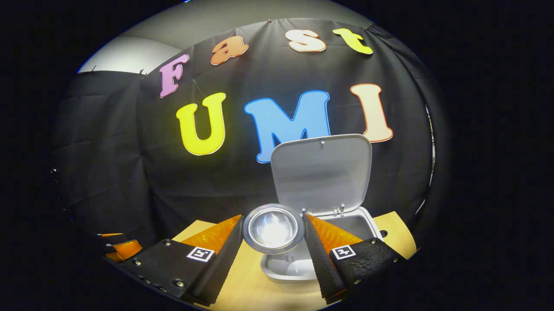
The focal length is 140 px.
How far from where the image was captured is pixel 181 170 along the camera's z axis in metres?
0.625

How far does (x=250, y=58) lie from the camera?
0.496 meters

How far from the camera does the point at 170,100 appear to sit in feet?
1.775

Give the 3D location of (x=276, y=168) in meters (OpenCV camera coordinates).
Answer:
(0.006, 0.020, 0.259)

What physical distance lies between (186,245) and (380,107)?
0.734 m

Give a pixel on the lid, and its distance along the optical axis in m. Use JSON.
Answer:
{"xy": [321, 170], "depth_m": 0.247}

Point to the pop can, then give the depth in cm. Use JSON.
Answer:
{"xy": [273, 227], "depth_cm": 11.3}

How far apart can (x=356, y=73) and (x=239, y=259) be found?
101.2 cm

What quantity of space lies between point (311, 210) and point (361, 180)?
0.435 ft

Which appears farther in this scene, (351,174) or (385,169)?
(385,169)

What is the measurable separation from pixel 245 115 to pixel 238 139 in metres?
0.117

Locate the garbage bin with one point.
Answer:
(285, 270)

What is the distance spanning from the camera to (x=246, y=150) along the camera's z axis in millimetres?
576

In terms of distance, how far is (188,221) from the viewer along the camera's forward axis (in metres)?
0.695

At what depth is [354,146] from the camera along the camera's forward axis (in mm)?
219

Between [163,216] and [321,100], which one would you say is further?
[163,216]

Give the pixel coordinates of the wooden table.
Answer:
[396,231]

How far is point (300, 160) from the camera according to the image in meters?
0.245

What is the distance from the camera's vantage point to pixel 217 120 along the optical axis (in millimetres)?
559

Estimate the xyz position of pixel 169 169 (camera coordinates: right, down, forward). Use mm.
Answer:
(-603, 68, 633)

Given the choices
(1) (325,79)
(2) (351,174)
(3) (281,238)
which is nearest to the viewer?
(3) (281,238)
